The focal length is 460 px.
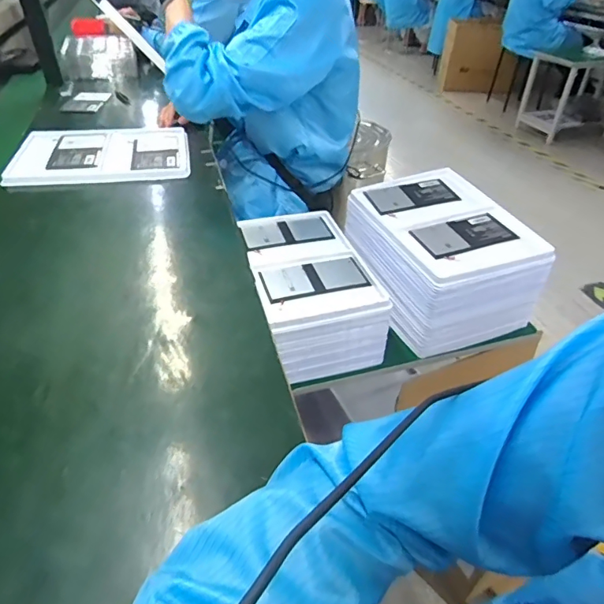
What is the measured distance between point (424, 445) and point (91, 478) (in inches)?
11.09

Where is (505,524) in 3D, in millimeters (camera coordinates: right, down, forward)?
(119, 131, 268)

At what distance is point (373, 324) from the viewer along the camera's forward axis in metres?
0.747

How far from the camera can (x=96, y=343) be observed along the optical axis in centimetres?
51.0

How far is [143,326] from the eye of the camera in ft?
1.758

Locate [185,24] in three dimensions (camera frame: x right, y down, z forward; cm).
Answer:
(-20.7, -49.4, 81.7)

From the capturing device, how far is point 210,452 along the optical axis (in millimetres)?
412

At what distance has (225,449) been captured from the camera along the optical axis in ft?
1.367

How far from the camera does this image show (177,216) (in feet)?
2.388

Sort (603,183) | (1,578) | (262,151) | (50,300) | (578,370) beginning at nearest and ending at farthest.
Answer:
(578,370), (1,578), (50,300), (262,151), (603,183)

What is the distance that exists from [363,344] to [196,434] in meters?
0.398

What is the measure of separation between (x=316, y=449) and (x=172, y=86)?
71.1 cm

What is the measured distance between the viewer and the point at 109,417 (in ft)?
1.431

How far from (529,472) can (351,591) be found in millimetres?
140

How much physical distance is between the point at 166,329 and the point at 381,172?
1.234 metres

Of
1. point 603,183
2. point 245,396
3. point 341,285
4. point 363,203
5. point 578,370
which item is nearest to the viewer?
point 578,370

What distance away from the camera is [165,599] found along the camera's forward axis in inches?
10.47

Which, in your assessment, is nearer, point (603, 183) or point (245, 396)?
point (245, 396)

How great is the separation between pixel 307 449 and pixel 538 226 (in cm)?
267.5

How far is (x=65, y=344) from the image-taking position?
501mm

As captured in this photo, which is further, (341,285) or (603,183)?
(603,183)

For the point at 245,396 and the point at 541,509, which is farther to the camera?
the point at 245,396

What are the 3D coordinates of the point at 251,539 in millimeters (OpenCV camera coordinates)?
(-32, 152, 293)
